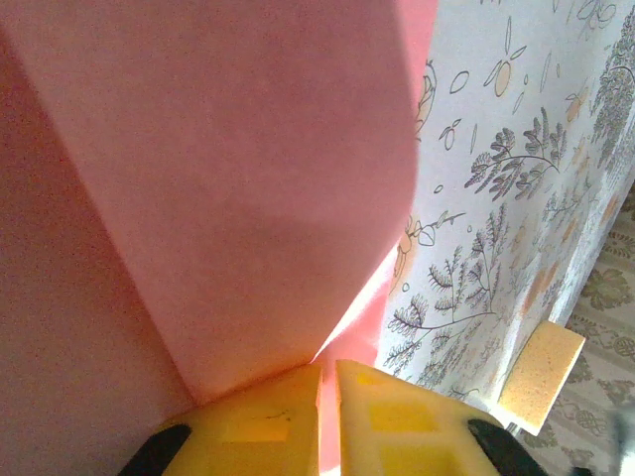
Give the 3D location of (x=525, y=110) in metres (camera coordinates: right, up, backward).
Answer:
(0.070, 0.044, -0.131)

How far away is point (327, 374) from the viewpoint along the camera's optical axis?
10.1cm

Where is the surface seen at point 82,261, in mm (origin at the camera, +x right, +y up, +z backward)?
(-29, -3, -46)

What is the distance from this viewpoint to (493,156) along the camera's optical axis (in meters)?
0.12

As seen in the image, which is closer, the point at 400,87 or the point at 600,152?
the point at 400,87

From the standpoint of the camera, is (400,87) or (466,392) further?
(466,392)

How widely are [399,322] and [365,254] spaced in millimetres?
38

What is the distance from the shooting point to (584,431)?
61.5cm

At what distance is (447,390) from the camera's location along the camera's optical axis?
0.653ft

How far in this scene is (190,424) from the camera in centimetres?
6.4

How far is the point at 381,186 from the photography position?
8.6 cm

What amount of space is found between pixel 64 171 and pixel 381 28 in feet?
0.18

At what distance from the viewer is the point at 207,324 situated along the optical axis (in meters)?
0.07

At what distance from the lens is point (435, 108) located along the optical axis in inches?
3.51

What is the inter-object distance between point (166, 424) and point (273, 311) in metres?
0.03

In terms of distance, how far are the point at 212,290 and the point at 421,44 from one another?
2.45 inches

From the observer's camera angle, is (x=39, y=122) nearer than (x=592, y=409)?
Yes

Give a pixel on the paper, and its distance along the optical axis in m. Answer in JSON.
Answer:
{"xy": [198, 150], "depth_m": 0.054}
